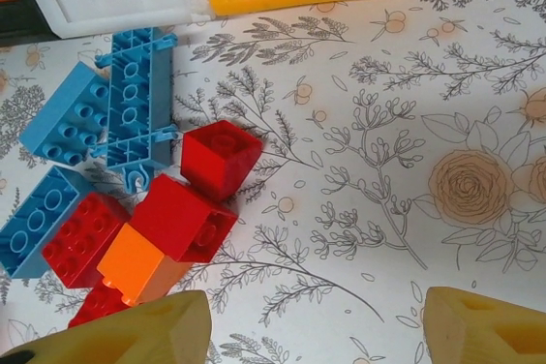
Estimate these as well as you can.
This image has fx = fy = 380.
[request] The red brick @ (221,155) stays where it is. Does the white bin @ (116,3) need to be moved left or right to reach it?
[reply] right
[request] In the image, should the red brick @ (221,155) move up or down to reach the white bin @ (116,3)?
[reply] up
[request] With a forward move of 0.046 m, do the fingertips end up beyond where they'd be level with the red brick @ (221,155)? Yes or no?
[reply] no
